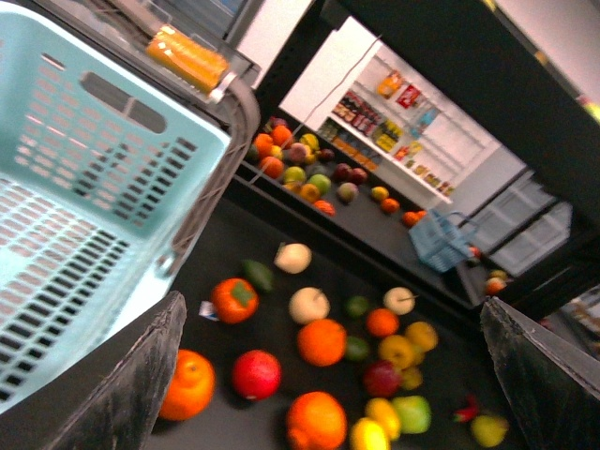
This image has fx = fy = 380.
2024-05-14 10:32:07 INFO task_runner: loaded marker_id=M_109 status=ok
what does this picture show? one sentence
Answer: It shows a tilted view of a store-like setup, with loose produce on a dark surface, a pale teal basket at the left and stocked white shelves behind.
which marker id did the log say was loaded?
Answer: M_109
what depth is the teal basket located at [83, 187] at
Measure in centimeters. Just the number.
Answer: 49.1
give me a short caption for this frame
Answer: A gripper's view of toy-like fruit and vegetables on a dark surface beside a pale teal basket.
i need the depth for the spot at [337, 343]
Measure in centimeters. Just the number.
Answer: 76.4
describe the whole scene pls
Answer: The camera looks over a dark surface scattered with red, orange, yellow, green and white fruit and vegetables, with a pale teal shopping basket at the left. Farther back are another pile of produce, a small blue basket and white shelves stocked with colorful packages. Dark gripper fingers show at the lower left and right edges.
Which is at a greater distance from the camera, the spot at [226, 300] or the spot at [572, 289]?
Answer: spot at [572, 289]
